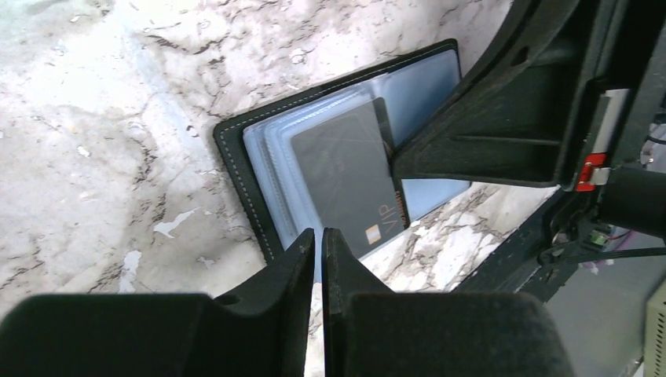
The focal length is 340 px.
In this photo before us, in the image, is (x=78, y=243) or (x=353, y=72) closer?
(x=78, y=243)

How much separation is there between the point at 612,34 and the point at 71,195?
21.9 centimetres

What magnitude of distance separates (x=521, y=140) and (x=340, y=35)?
0.104 meters

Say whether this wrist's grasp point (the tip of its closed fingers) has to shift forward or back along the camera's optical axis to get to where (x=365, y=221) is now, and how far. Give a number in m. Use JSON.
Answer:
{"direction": "forward", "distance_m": 0.046}

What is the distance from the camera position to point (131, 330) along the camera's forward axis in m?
0.031

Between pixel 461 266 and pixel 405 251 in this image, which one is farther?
pixel 461 266

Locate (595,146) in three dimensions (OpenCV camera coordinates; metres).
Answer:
(0.114, -0.020, 0.148)

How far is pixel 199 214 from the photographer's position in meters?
0.159

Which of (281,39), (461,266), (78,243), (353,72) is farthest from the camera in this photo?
(461,266)

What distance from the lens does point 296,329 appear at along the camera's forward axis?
85 millimetres

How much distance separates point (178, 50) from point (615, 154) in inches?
7.51

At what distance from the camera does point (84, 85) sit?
0.410 ft

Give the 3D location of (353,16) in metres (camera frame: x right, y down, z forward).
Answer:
(0.009, -0.090, 0.173)

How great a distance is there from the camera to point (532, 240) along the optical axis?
33.0 cm

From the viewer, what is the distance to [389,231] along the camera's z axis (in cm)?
20.6

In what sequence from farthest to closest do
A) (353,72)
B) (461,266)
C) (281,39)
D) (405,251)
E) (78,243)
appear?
(461,266)
(405,251)
(353,72)
(281,39)
(78,243)

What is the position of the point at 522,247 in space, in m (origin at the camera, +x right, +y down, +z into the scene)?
(0.178, 0.053, 0.324)

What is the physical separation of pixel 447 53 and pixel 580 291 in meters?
0.384

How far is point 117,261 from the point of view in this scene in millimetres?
146

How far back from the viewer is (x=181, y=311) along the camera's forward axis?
0.107ft

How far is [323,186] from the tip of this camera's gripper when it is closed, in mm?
34

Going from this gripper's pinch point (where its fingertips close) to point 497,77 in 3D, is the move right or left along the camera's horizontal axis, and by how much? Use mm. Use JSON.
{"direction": "right", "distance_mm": 80}

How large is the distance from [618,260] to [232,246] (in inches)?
20.99

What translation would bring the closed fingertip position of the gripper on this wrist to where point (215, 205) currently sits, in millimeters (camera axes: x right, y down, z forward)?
(-50, -13, 12)

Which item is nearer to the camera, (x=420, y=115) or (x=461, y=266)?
(x=420, y=115)

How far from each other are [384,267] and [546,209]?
0.656 feet

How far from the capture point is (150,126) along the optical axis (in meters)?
0.139
